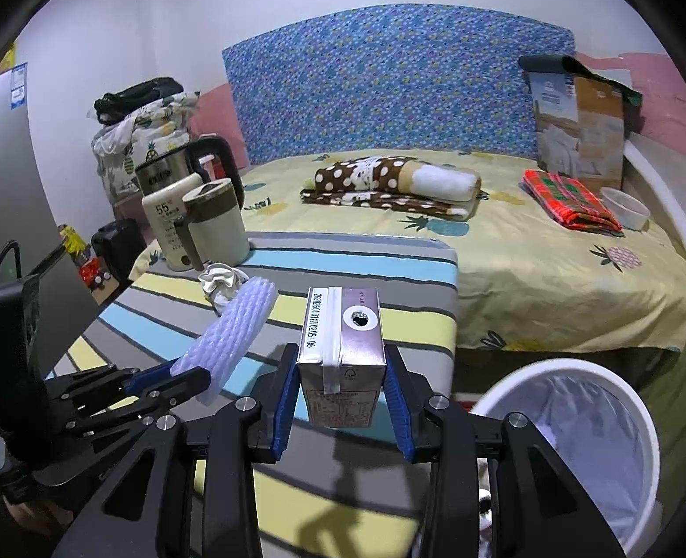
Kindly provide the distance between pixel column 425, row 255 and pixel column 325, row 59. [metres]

Approx. 1.291m.

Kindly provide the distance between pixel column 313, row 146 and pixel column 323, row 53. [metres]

Approx. 0.543m.

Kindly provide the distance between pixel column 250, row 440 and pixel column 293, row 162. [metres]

Approx. 1.417m.

